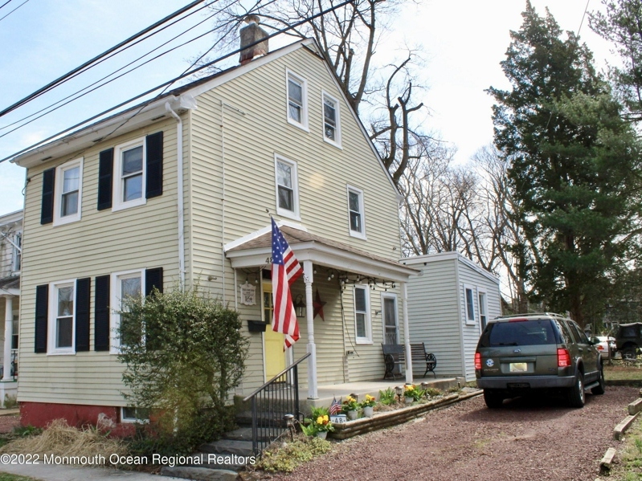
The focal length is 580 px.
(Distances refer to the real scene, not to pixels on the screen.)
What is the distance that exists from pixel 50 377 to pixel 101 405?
192 centimetres

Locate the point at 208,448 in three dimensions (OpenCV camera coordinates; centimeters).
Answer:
(-166, 306, 859)

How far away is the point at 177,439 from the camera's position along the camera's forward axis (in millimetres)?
8578

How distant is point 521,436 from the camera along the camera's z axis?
838 centimetres

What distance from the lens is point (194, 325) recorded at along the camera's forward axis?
8859 millimetres

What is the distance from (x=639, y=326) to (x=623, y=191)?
353 inches

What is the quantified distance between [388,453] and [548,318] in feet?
14.5

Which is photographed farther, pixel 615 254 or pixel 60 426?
pixel 615 254

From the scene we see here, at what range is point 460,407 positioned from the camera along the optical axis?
12031 mm

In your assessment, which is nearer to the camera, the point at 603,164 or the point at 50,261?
the point at 50,261

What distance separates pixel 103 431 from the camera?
10.8m

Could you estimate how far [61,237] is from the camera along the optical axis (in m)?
12.7

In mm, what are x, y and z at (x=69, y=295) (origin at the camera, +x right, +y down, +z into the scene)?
(-5379, 1169, 12469)

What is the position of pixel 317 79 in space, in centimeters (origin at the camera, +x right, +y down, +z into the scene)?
(-9, -430, 1559)

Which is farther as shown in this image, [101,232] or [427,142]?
[427,142]

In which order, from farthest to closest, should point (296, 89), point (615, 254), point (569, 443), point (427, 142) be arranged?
1. point (427, 142)
2. point (615, 254)
3. point (296, 89)
4. point (569, 443)

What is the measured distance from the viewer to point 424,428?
9773mm

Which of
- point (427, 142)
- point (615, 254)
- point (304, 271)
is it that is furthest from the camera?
point (427, 142)

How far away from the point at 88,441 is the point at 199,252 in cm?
369

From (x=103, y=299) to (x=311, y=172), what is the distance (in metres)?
5.69

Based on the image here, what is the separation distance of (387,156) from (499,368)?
63.1ft

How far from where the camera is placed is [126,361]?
29.4 feet

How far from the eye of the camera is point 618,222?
70.9 ft
